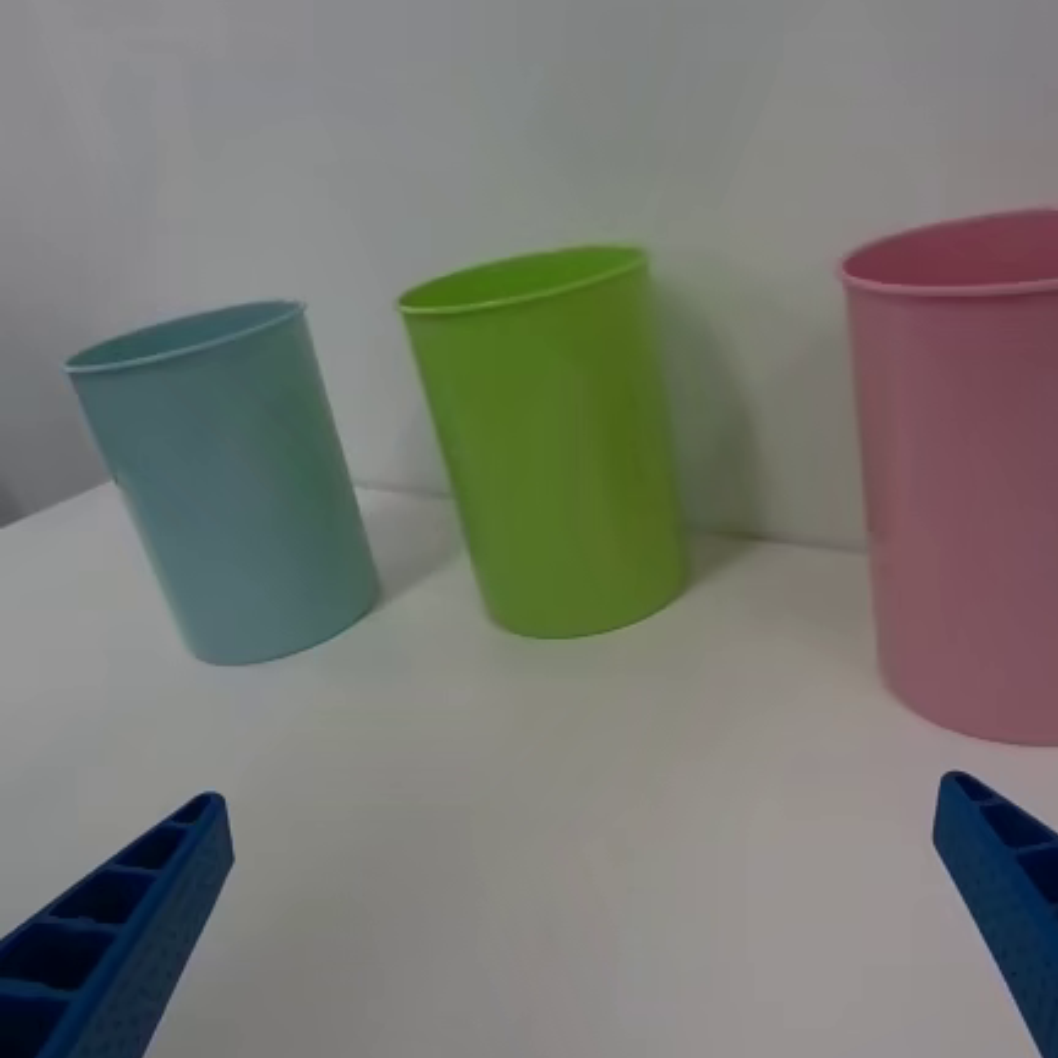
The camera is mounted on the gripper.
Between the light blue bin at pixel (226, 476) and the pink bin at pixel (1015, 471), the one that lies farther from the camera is the light blue bin.
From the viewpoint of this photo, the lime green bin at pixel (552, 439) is 54.6 cm away.
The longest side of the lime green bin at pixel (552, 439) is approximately 25.2 cm.
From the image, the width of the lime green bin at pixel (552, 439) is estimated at 14.3 cm.
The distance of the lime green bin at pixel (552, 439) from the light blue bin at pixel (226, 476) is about 21.4 cm.
